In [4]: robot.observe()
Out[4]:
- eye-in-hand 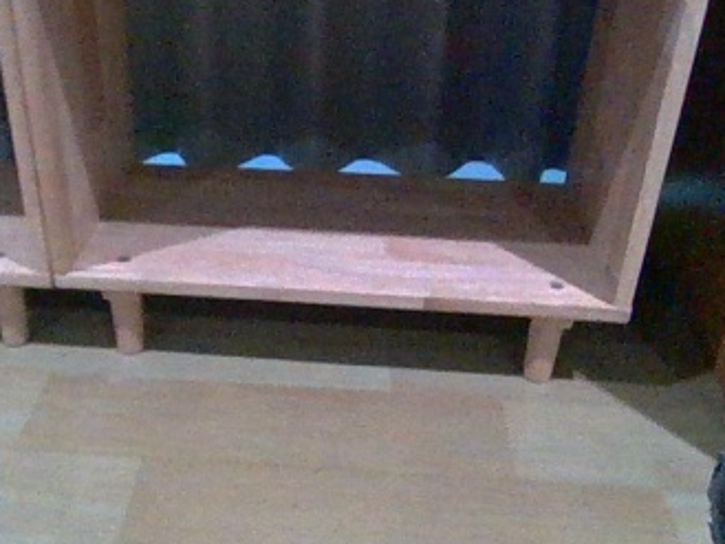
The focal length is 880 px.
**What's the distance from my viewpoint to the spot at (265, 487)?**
81.1 cm

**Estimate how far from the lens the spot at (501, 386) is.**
95.2 cm

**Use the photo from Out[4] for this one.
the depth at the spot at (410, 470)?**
84.4 cm

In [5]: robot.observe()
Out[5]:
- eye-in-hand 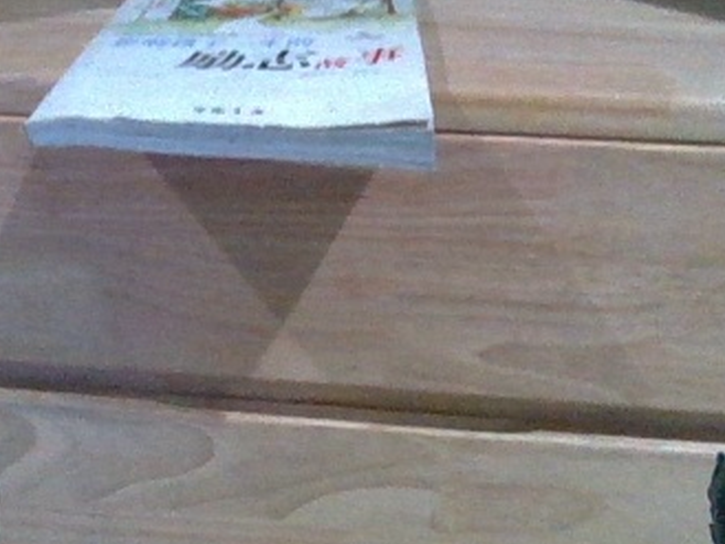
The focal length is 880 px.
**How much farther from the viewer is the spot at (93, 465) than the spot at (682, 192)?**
10.5 cm

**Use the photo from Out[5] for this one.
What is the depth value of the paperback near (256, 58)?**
34.7 cm

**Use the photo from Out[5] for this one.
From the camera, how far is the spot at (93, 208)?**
37.5 cm

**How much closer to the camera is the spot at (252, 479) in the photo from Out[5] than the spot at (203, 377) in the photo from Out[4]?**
46.9 cm

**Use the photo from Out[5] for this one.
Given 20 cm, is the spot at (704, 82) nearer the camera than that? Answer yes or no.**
No

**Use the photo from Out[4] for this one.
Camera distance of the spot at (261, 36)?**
108.0 cm

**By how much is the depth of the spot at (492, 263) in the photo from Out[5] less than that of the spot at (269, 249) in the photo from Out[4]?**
62.1 cm

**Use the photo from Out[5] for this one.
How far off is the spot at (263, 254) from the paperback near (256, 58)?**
8.5 cm

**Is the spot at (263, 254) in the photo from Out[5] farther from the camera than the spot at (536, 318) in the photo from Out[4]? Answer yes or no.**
No

